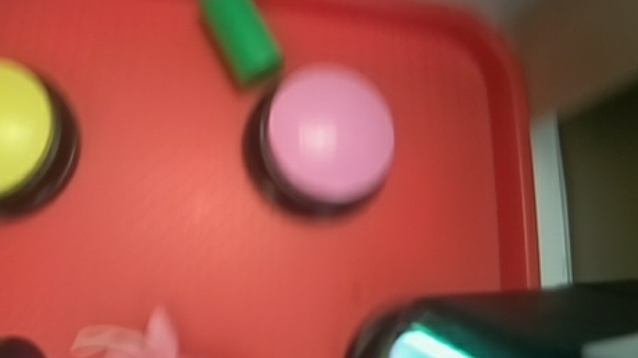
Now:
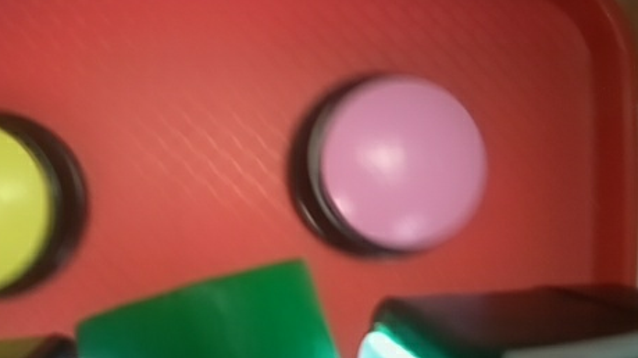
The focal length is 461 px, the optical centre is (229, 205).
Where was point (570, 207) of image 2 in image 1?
[475, 203]
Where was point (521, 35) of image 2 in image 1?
[433, 68]
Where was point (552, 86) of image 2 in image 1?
[458, 108]
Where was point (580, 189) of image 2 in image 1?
[483, 189]
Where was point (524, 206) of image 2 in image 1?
[436, 197]
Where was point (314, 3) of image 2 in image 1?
[274, 27]
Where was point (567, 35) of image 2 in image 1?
[470, 71]
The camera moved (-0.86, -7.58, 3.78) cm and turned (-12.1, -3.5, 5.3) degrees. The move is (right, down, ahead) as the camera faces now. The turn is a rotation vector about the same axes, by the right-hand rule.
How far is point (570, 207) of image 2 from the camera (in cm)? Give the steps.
Match in image 1: (475, 203)
Lens distortion: too large to triangulate
Depth by eye ≈ 22.8 cm
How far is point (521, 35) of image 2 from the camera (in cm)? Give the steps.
Match in image 1: (433, 68)
Lens distortion: too large to triangulate
Depth by eye ≈ 22.3 cm
